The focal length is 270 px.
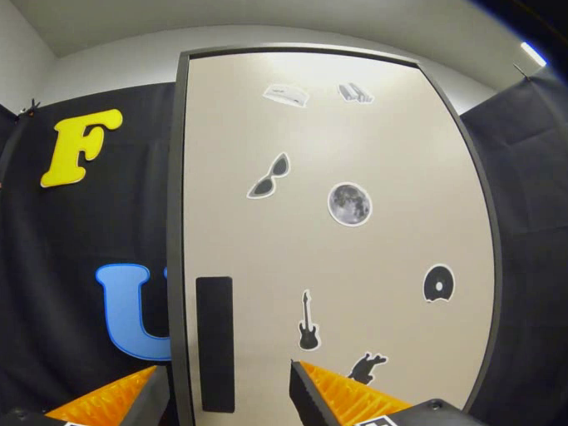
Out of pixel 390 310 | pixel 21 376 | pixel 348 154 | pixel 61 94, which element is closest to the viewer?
pixel 390 310

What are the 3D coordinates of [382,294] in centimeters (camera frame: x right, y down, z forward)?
(9.1, 7.7, 21.6)

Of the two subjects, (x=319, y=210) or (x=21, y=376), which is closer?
(x=319, y=210)

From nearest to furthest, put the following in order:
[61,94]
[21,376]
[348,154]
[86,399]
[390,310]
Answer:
[86,399]
[390,310]
[348,154]
[21,376]
[61,94]

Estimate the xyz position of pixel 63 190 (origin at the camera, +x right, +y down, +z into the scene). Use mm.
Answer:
(-608, -96, 561)

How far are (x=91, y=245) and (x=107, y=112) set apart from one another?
0.484m

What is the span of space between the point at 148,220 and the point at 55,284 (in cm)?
34.1

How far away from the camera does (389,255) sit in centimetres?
22.7

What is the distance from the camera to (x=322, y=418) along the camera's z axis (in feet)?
0.252

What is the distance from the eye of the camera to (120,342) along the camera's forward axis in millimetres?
480

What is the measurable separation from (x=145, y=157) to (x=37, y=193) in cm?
37.5

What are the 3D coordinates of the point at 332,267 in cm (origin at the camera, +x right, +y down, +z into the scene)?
(4.2, 5.0, 21.9)

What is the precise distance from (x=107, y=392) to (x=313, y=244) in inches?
7.52

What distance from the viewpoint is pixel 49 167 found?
56.7 centimetres

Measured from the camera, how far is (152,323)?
1.688 feet

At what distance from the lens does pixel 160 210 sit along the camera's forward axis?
0.600m

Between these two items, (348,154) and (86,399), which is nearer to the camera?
(86,399)

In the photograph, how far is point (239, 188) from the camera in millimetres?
234

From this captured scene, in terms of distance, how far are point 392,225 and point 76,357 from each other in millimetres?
781

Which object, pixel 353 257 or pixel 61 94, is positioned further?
pixel 61 94

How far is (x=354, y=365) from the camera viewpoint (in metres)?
0.195

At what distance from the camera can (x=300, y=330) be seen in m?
0.200

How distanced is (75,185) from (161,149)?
0.914 ft
